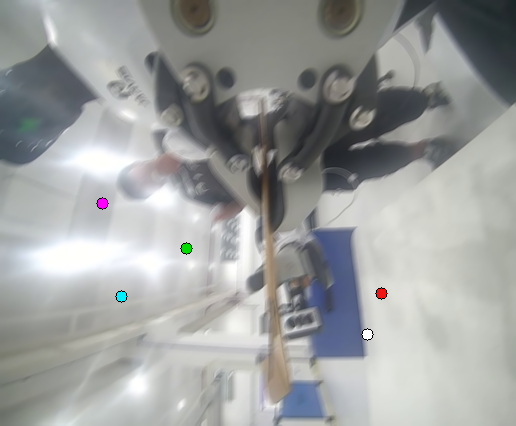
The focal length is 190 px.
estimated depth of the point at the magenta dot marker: 15.9 feet
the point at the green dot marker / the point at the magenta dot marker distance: 10.1 feet
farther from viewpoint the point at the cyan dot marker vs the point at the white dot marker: The point at the cyan dot marker
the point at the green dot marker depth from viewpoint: 23.5 feet
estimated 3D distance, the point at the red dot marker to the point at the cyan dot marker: 21.7 feet
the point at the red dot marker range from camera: 1.5 feet
